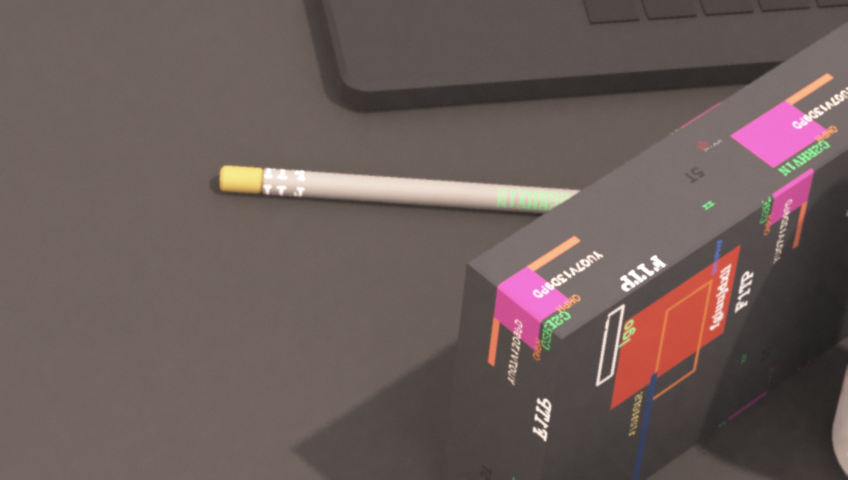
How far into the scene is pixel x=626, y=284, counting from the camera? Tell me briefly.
Pixel x=626, y=284 appears at a camera distance of 0.863 m.
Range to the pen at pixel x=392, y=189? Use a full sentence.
From the viewpoint of this photo, the pen at pixel x=392, y=189 is 1.004 m away.
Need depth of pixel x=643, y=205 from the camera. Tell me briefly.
The z-distance from the camera to pixel x=643, y=205 is 0.884 m.
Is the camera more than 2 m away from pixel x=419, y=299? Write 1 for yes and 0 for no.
0
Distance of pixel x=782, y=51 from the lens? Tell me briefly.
Measured from the camera, pixel x=782, y=51 is 1.053 m away.
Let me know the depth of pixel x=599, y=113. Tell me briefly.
The depth of pixel x=599, y=113 is 1.044 m.
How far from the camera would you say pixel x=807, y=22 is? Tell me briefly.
The depth at pixel x=807, y=22 is 1.063 m.
